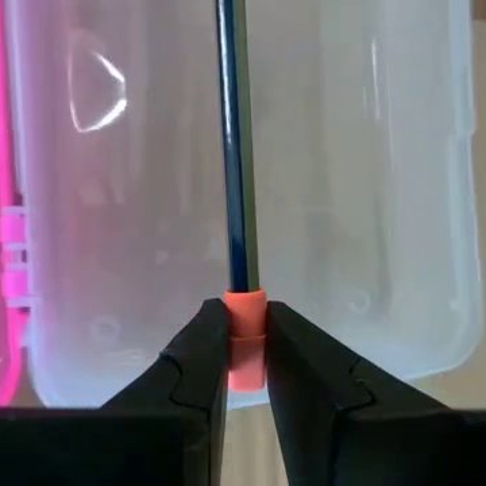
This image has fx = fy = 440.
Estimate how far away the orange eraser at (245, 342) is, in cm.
10.0
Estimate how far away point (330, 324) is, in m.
0.16
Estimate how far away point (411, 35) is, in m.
0.17
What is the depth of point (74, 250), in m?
0.14
